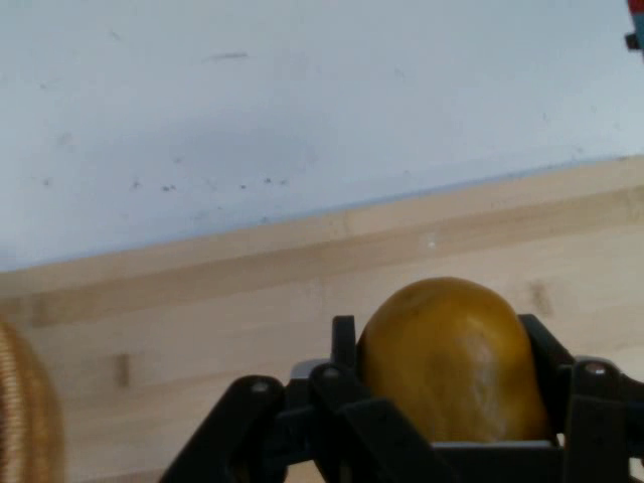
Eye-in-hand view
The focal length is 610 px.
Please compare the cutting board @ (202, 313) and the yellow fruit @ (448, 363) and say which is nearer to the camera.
The yellow fruit is closer.
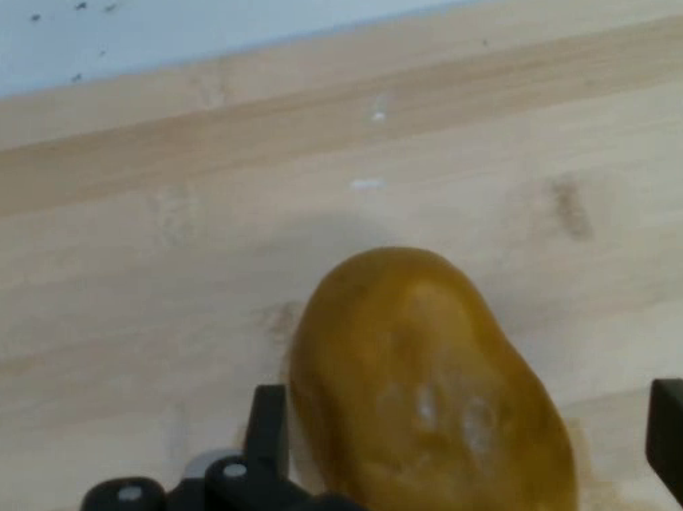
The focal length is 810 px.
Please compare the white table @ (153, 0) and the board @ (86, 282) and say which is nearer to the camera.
The board is closer.
